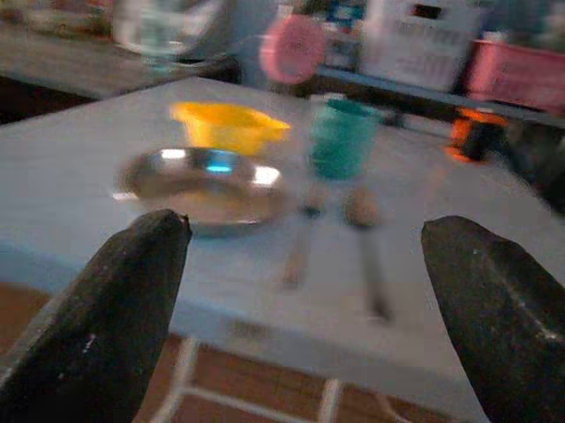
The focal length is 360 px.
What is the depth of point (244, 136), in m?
0.415
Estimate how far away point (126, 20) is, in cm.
100.9
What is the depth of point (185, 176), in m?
0.375
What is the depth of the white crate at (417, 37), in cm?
81.1
